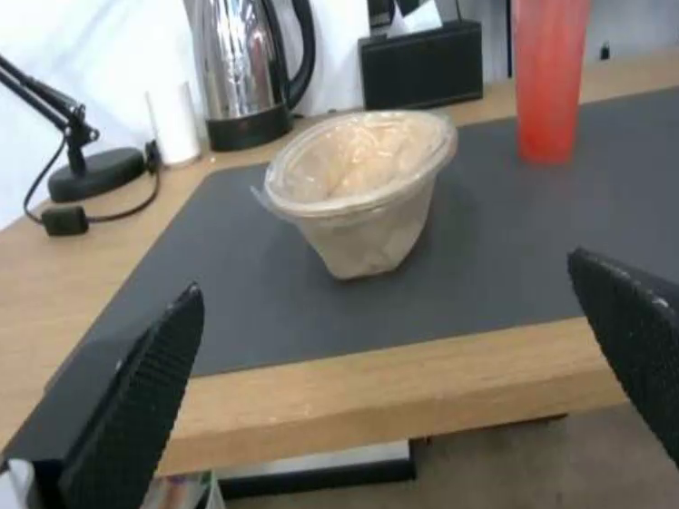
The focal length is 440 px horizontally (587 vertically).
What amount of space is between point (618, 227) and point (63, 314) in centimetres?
47.5

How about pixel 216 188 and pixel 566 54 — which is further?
pixel 216 188

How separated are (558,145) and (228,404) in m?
0.39

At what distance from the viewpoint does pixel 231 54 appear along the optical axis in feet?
2.33

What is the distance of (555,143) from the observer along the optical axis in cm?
46.8

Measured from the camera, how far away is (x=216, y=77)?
28.49 inches

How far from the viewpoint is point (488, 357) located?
0.27m

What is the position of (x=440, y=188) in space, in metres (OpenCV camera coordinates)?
(0.109, -0.053, 0.482)

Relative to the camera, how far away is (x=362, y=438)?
25.9cm

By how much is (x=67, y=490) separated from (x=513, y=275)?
0.31 metres

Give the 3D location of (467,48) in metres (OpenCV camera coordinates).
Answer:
(0.212, -0.256, 0.739)

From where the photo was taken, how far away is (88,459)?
0.08 metres

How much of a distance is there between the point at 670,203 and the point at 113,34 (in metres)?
0.90

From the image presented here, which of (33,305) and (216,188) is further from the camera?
(216,188)

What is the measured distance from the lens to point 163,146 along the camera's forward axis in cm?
71.9

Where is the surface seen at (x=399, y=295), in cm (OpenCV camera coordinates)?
(4.5, 2.3, 33.4)

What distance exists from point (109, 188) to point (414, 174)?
566mm

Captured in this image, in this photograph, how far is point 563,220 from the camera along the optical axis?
1.239ft

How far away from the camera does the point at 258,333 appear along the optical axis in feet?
1.08

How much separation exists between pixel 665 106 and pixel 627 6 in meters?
2.44

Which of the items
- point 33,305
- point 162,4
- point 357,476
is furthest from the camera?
point 357,476

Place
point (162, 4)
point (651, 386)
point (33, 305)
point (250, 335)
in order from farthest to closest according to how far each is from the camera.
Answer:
point (162, 4) > point (33, 305) > point (250, 335) > point (651, 386)

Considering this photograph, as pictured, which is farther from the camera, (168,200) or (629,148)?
(168,200)
